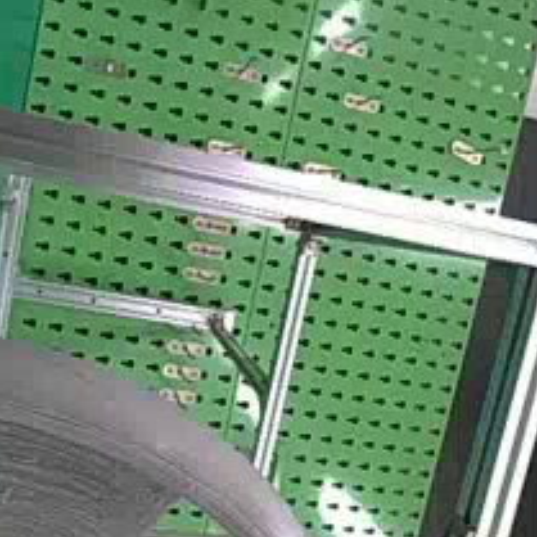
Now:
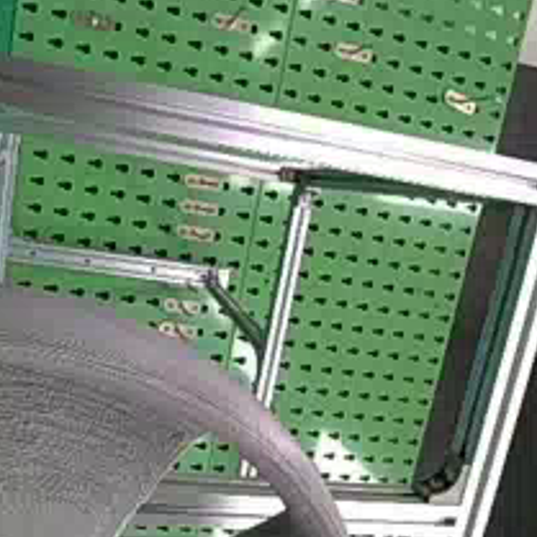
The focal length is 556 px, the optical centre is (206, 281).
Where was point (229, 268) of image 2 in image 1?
[235, 311]
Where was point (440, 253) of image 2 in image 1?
[447, 301]
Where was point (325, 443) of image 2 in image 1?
[328, 492]
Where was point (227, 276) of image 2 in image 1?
[232, 319]
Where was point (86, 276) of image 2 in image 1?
[91, 315]
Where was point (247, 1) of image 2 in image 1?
[258, 52]
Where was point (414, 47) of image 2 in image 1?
[422, 99]
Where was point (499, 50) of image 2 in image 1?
[505, 103]
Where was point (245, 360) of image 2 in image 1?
[248, 405]
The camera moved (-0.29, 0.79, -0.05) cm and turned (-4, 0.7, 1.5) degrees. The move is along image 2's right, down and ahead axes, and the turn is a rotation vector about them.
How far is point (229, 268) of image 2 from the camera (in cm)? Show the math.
In image 1: (235, 311)
Lens distortion: small
Corrected for the turn = (235, 311) rotated by (4, -0.7, -1.5) degrees = (228, 271)
Parallax in y = 271 - 268 = 3 px, too small to triangulate
Depth ≈ 112.6 cm
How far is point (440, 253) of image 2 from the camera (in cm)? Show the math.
In image 1: (447, 301)
Lens distortion: small
Corrected for the turn = (447, 301) rotated by (4, -0.7, -1.5) degrees = (439, 256)
Parallax in y = 256 - 253 = 3 px, too small to triangulate
Depth ≈ 120.3 cm
